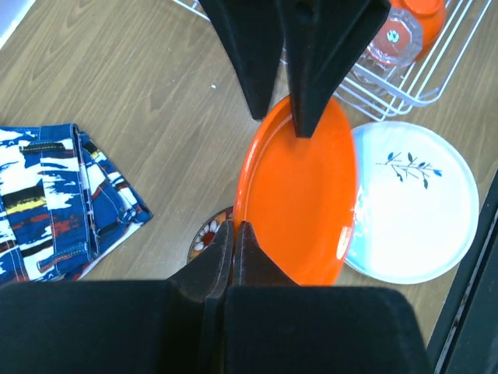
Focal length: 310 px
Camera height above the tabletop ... 16 inches
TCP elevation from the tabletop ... 10 inches
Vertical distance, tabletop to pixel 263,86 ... 9 inches
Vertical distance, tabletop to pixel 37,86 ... 0 inches
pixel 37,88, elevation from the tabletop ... 0 inches
